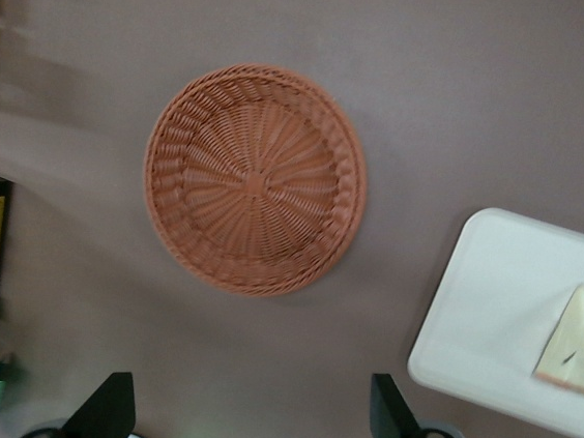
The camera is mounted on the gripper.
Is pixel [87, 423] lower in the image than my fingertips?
Yes.
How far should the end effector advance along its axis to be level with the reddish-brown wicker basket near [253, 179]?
Approx. 40.7 centimetres.
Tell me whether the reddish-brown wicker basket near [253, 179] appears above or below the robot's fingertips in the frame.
In the frame, the reddish-brown wicker basket near [253, 179] is above the robot's fingertips.
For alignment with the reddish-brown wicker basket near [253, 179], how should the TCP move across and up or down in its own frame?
The in-plane displacement from the gripper axis to the reddish-brown wicker basket near [253, 179] amounts to 3.0 centimetres left and 8.2 centimetres up.
